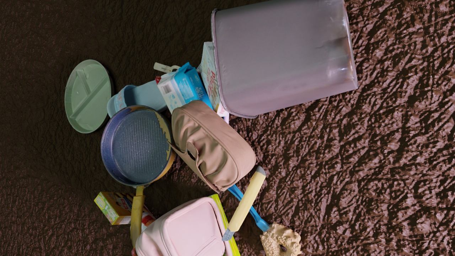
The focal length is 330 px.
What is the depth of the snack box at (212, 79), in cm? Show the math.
Edge pixels: (204, 42), (221, 116)
Physical size across the line of sight ≈ 16.9 cm
Size in the image = sqrt((221 - 204)^2 + (116 - 42)^2) = 76 px
Depth = focal length * physical size / size in the image = 330 * 16.9 / 76 = 73.4 cm
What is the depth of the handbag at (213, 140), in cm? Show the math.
Edge pixels: (173, 110), (241, 178)
Physical size across the line of sight ≈ 20.5 cm
Size in the image = sqrt((241 - 173)^2 + (178 - 110)^2) = 96 px
Depth = focal length * physical size / size in the image = 330 * 20.5 / 96 = 70.5 cm
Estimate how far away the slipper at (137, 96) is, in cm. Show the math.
Edge pixels: (106, 109), (165, 102)
Physical size across the line of sight ≈ 15.8 cm
Size in the image = sqrt((165 - 106)^2 + (109 - 102)^2) = 59 px
Depth = focal length * physical size / size in the image = 330 * 15.8 / 59 = 88.4 cm
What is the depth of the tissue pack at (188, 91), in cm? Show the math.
Edge pixels: (189, 62), (212, 109)
Physical size across the line of sight ≈ 12.4 cm
Size in the image = sqrt((212 - 189)^2 + (109 - 62)^2) = 52 px
Depth = focal length * physical size / size in the image = 330 * 12.4 / 52 = 78.7 cm
